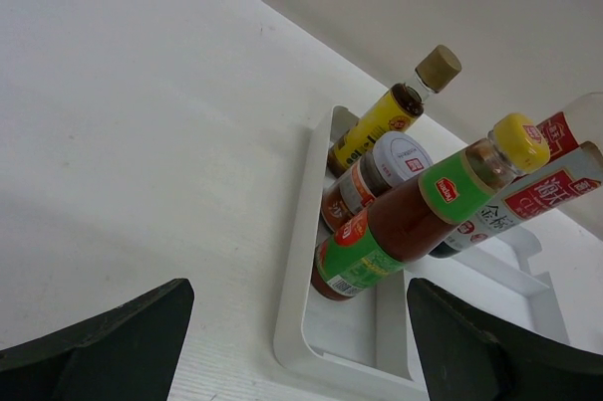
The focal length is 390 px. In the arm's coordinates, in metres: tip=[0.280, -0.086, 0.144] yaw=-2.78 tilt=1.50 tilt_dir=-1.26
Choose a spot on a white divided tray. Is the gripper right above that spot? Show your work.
White divided tray: pixel (354, 343)
Going straight down, the gripper lands at: (186, 373)
Offset right in the image ≈ 0.133 m
Offset up in the image ≈ 0.045 m
Image right, in the arm's axes = (cos(yaw), sin(yaw)) = (cos(-2.78), sin(-2.78)) = (-0.935, -0.354)
Image up, in the arm's axes = (-sin(yaw), cos(yaw)) = (0.354, -0.935)
Move = offset right · image right + offset up · image up = 0.133 · (-0.935, -0.354) + 0.045 · (0.354, -0.935) = (-0.108, -0.089) m
Goal = tip + move = (0.280, -0.086) + (-0.108, -0.089) = (0.172, -0.175) m
Length of the move = √((-0.108)² + (-0.089)²) = 0.140 m
Lined up (within 0.02 m)? 0.140 ≥ 0.02, so no
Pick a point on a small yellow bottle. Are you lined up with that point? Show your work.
Small yellow bottle: pixel (399, 108)
Going straight down, the gripper lands at: (186, 373)
Offset right in the image ≈ 0.111 m
Offset up in the image ≈ 0.218 m
Image right, in the arm's axes = (cos(yaw), sin(yaw)) = (cos(-2.78), sin(-2.78)) = (-0.935, -0.354)
Image up, in the arm's axes = (-sin(yaw), cos(yaw)) = (0.354, -0.935)
Move = offset right · image right + offset up · image up = 0.111 · (-0.935, -0.354) + 0.218 · (0.354, -0.935) = (-0.027, -0.243) m
Goal = tip + move = (0.280, -0.086) + (-0.027, -0.243) = (0.253, -0.329) m
Length of the move = √((-0.027)² + (-0.243)²) = 0.244 m
Lined up (within 0.02 m)? 0.244 ≥ 0.02, so no
